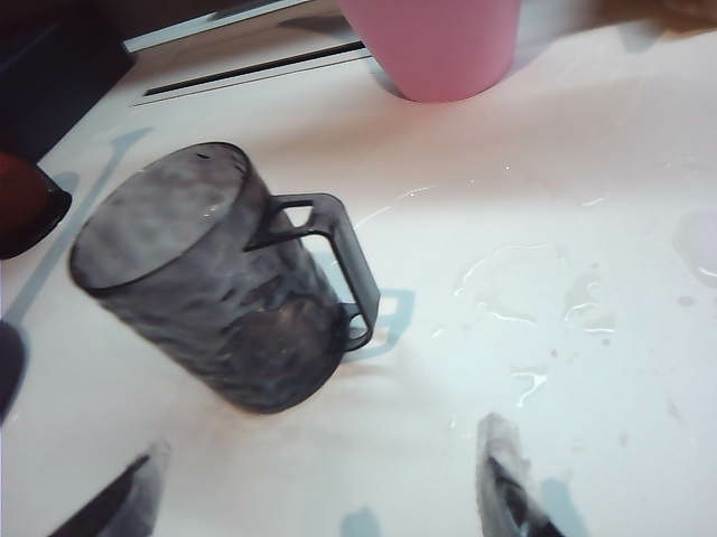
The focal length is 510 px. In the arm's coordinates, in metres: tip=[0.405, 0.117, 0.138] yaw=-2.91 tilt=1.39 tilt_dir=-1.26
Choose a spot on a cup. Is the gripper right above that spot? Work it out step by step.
Cup: at (219, 291)
Going straight down, the gripper lands: below the picture
Error right in the picture ~ -0.053 m
Error up in the picture ~ 0.077 m
Picture right, in the arm's axes = (cos(yaw), sin(yaw)) = (cos(-2.91), sin(-2.91)) = (-0.973, -0.230)
Picture up, in the arm's axes = (-sin(yaw), cos(yaw)) = (0.230, -0.973)
Move = error right * picture right + error up * picture up = -0.053 * (-0.973, -0.230) + 0.077 * (0.230, -0.973) = (0.069, -0.063) m
Goal = tip + move = (0.405, 0.117) + (0.069, -0.063) = (0.474, 0.054) m
Length of the move = sqrt(0.069**2 + (-0.063)**2) = 0.093 m
Lined up (within 0.02 m)? 0.093 >= 0.02, so no
